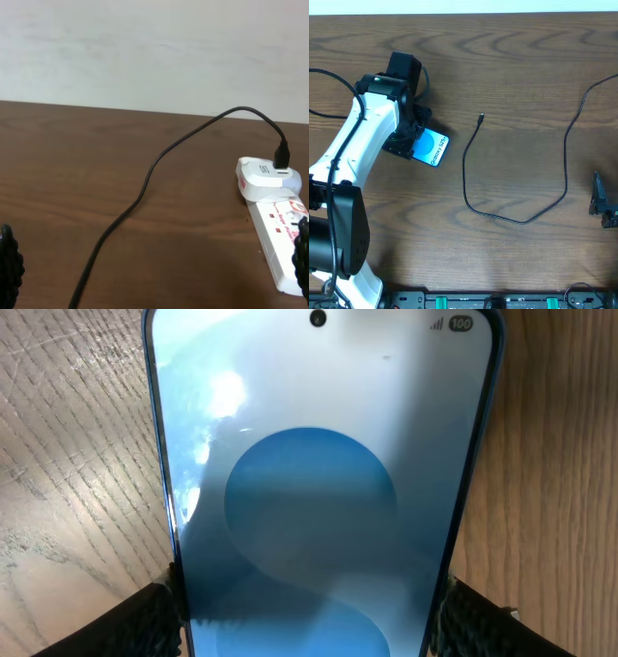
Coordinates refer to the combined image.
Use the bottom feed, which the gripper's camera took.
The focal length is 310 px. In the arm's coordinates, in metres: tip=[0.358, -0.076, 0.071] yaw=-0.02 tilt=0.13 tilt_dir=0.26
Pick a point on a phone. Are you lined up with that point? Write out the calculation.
Phone: at (323, 483)
Where the gripper would land: (309, 593)
Gap right in the picture ~ 0.004 m
Gap up in the picture ~ 0.036 m
Picture right, in the arm's axes = (cos(yaw), sin(yaw)) = (cos(-0.02), sin(-0.02)) = (1.000, -0.020)
Picture up, in the arm's axes = (-sin(yaw), cos(yaw)) = (0.020, 1.000)
Move = gap right * picture right + gap up * picture up = 0.004 * (1.000, -0.020) + 0.036 * (0.020, 1.000) = (0.005, 0.036) m
New position = tip + move = (0.358, -0.076) + (0.005, 0.036) = (0.363, -0.040) m
Distance to move = sqrt(0.005**2 + 0.036**2) = 0.036 m
Lined up (within 0.02 m)? 0.036 >= 0.02, so no
